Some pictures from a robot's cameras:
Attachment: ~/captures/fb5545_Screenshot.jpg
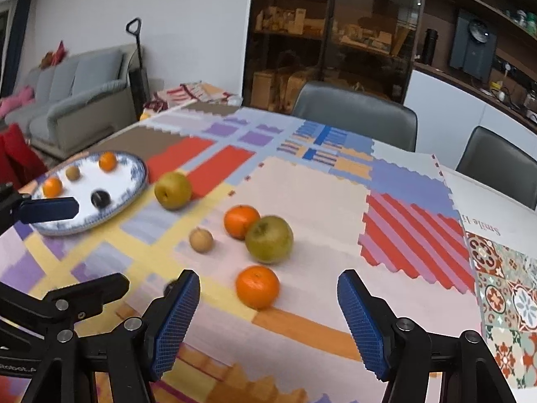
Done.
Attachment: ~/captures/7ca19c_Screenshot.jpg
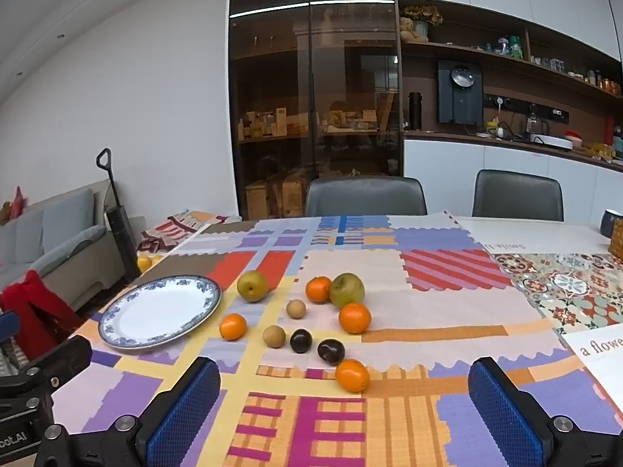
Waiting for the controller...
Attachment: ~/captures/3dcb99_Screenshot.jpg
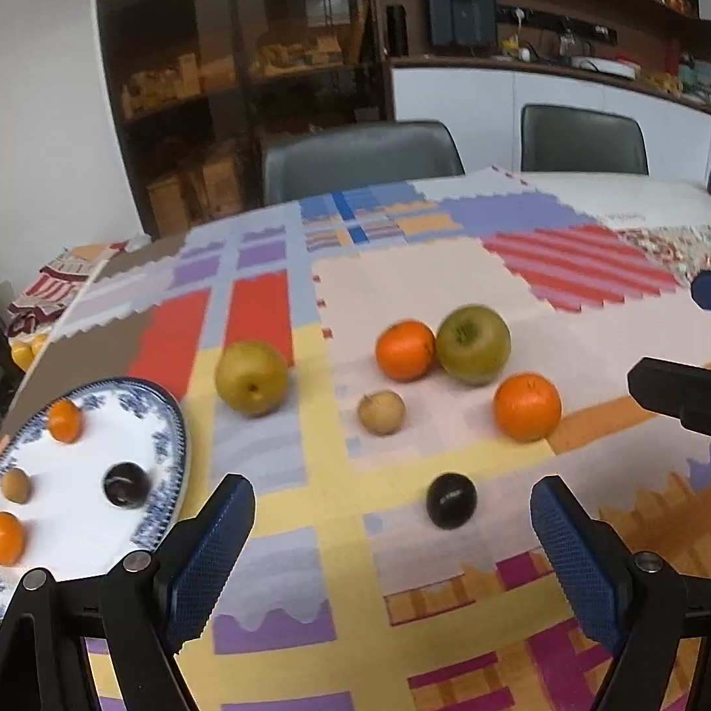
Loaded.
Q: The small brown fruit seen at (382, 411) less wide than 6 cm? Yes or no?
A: Yes
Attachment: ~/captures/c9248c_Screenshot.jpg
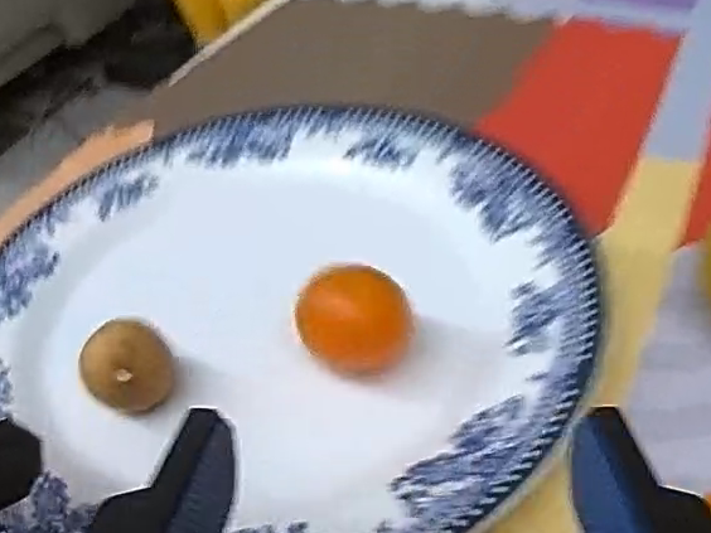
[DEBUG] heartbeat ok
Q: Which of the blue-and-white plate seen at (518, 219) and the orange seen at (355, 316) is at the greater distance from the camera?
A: The blue-and-white plate is more distant.
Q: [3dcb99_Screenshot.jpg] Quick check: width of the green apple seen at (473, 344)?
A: Something like 4.7 cm.
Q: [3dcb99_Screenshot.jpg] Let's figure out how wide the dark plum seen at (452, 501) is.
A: It measures about 2.5 cm.
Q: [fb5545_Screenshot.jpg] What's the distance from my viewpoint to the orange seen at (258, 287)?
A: That's 21.0 cm.
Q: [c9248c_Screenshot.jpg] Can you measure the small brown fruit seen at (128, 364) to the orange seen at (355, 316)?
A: About 6.8 cm apart.
